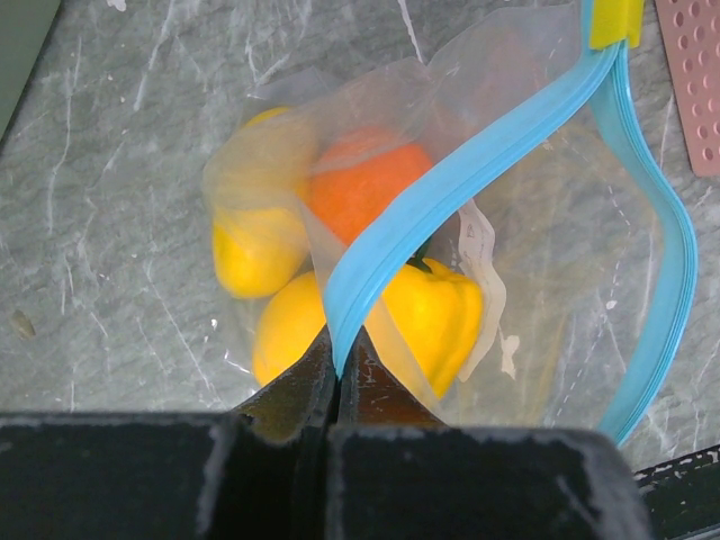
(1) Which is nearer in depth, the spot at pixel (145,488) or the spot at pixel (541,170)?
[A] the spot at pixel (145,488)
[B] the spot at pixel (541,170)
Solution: A
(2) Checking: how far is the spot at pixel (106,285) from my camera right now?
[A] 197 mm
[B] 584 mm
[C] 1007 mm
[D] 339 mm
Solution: D
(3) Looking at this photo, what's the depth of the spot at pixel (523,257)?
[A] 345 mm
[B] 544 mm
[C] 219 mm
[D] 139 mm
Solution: A
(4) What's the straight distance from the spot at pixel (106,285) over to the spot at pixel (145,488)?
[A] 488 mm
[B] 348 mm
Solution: B
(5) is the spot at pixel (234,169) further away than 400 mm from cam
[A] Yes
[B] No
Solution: B
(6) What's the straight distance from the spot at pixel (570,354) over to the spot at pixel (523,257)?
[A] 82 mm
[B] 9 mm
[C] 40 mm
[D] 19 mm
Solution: A
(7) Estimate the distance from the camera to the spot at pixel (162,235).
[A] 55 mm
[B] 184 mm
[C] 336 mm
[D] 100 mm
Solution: C
